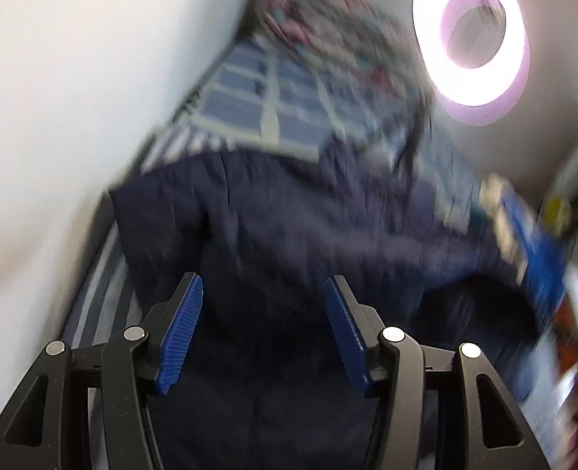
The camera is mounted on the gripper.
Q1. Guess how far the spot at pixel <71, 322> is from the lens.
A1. About 16 centimetres

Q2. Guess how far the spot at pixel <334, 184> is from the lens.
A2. About 35 centimetres

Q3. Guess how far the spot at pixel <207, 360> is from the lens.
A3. About 18 centimetres

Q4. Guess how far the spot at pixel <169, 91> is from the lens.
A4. About 32 centimetres

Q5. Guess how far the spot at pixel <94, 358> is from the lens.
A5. About 6 centimetres

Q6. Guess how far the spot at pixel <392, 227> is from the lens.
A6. About 38 centimetres

